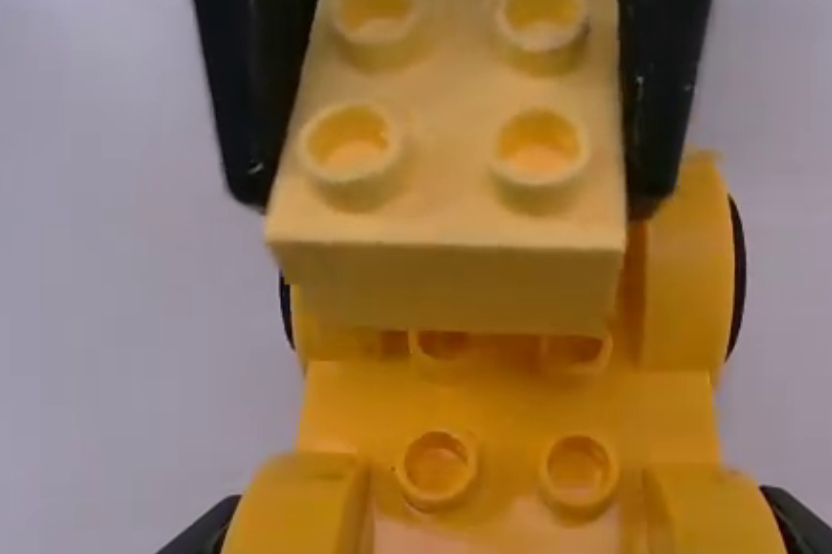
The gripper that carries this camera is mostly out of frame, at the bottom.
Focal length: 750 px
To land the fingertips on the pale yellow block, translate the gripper 1 cm to the left, 5 cm up and 1 cm back.
